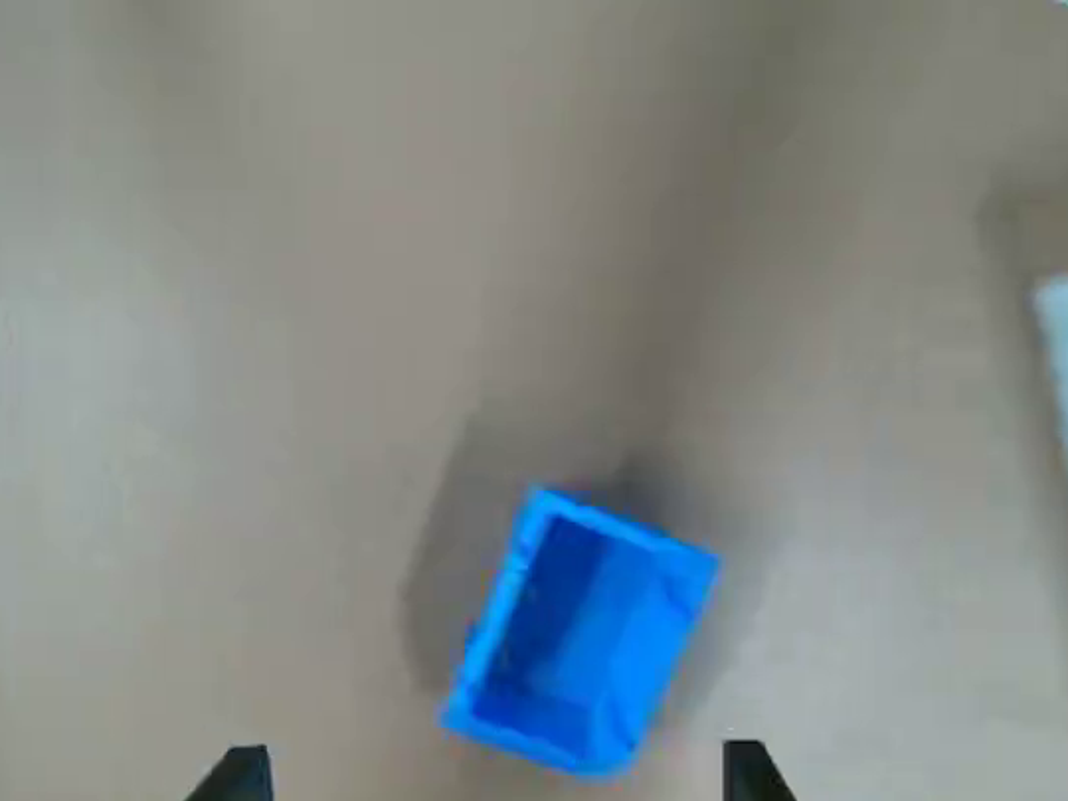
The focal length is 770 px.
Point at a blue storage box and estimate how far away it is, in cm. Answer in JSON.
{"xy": [580, 633], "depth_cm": 52.2}
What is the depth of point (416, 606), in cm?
51.7
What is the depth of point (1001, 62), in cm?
46.2
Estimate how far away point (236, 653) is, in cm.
52.1
